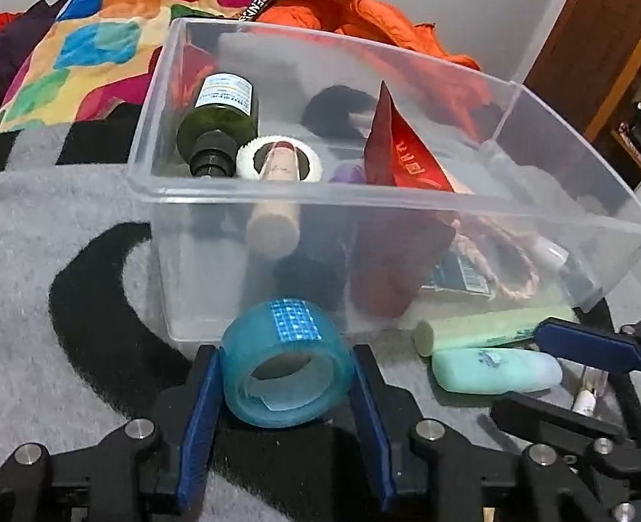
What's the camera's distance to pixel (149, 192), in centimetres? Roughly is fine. 8 cm
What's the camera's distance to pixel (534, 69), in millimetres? 1920 mm
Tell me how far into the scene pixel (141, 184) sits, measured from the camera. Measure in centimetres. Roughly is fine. 8 cm
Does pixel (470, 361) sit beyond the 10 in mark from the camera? no
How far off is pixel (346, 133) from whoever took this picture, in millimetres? 253 mm
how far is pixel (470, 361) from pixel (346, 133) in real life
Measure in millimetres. 174 mm
